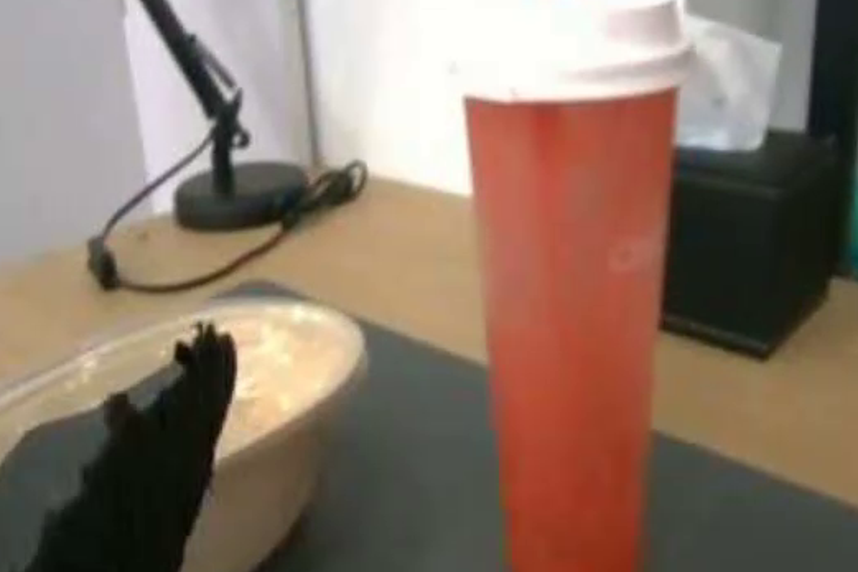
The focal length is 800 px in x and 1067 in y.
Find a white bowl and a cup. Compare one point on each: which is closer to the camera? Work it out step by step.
White bowl: pixel (298, 350), depth ≈ 42.5 cm
Cup: pixel (573, 86), depth ≈ 25.7 cm
Comparison: 25.7 < 42.5
Closer: cup
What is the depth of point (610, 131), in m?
0.263
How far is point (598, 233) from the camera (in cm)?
27.4
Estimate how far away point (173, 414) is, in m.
0.108
